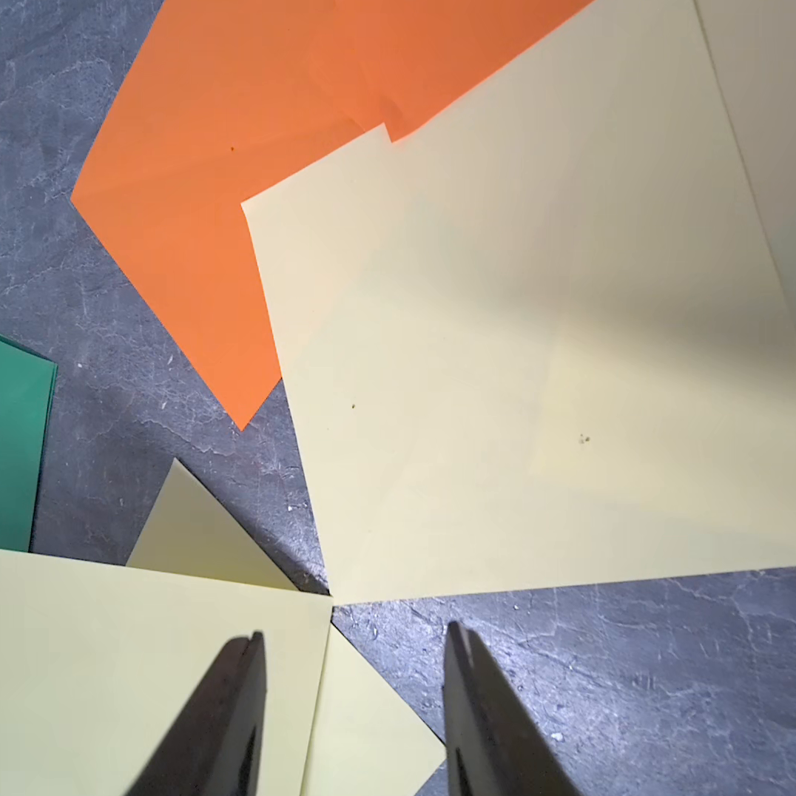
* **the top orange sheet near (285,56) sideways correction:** Left by 3.2 cm.
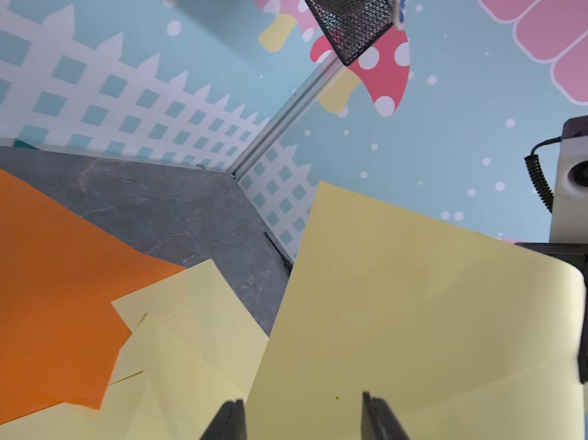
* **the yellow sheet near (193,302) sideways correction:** Left by 14.2 cm.
